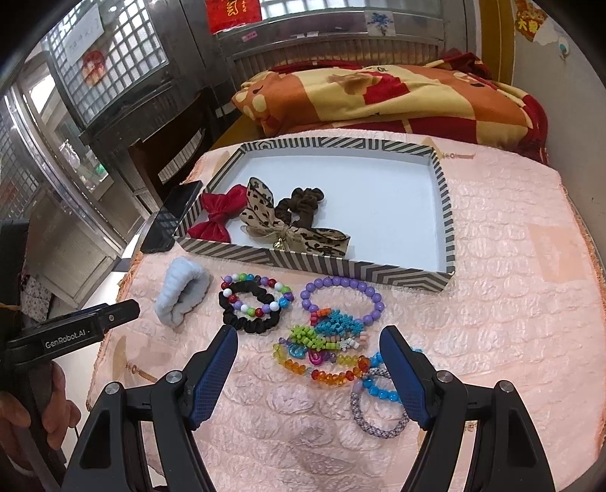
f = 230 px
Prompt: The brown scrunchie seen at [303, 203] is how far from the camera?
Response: About 10.3 inches

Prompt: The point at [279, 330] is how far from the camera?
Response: About 8.5 inches

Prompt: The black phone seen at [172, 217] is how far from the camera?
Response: About 13.4 inches

